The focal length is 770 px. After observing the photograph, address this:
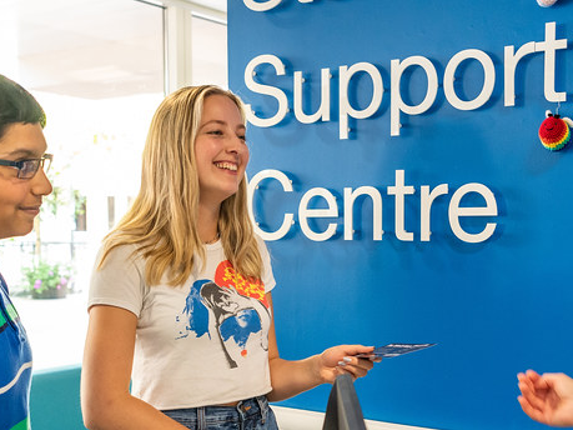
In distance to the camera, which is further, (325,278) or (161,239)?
(325,278)

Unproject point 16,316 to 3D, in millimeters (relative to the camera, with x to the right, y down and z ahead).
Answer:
(-502, 191, 1494)

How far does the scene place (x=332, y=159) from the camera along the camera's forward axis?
2.31 metres

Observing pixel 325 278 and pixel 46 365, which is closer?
pixel 325 278

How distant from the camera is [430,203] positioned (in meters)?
2.12

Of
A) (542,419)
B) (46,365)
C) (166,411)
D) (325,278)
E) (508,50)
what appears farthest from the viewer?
(46,365)

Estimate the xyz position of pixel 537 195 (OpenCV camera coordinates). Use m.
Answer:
(0.66, -0.05, 1.97)

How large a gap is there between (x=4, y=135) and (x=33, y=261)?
349 centimetres

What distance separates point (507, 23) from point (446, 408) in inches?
42.3

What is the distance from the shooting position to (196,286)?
1732mm

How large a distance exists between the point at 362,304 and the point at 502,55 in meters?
0.82

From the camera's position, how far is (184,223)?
177 centimetres

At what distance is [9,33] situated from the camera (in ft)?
15.0

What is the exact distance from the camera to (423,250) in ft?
7.07

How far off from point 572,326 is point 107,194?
3707 millimetres

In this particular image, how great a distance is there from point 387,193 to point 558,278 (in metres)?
0.54

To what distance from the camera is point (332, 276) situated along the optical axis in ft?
7.64

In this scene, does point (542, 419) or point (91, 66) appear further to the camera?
point (91, 66)

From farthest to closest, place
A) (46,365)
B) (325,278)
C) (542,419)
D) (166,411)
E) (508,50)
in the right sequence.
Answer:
(46,365) > (325,278) > (508,50) > (166,411) > (542,419)

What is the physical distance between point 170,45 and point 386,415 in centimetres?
357

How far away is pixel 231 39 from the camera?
2.53 meters

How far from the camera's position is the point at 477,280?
2.07m

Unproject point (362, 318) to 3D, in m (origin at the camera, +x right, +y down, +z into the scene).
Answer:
(0.23, 0.31, 2.28)
